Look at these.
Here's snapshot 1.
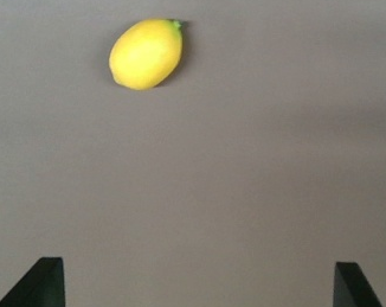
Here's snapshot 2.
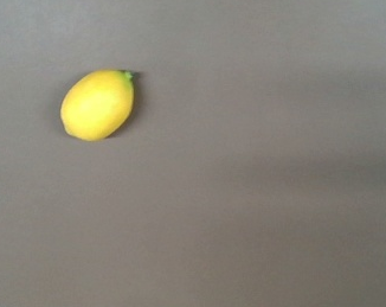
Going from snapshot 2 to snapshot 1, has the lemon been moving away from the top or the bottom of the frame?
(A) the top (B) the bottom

(B)

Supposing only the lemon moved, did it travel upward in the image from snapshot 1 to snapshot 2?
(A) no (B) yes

(A)

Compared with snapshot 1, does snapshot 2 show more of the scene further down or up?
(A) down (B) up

(B)

